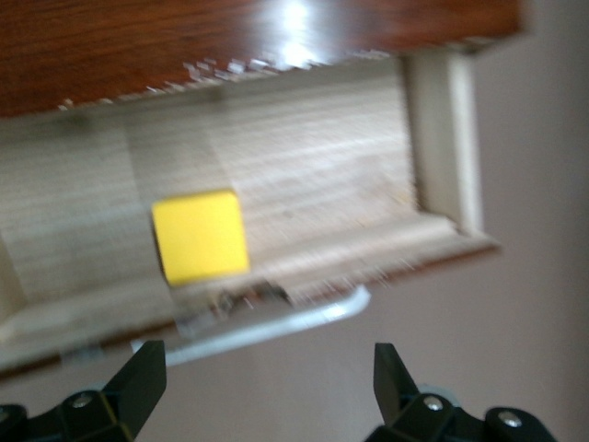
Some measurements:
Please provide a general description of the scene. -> The image shows a wooden drawer with a pale interior, pulled out beneath a glossy reddish-brown wooden surface with a chipped edge. A yellow, square, block-like object lies inside the drawer, and a silver handle is on its front. Two black gripper fingers are visible at the bottom of the image.
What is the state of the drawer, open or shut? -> The drawer is open.
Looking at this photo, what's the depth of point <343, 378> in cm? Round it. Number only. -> 44
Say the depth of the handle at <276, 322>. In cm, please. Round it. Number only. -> 25
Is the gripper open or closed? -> The gripper is open.
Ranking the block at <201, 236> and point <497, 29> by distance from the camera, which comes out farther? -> block at <201, 236>
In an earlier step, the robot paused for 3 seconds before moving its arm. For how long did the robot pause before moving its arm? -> The robot paused for 3 seconds.
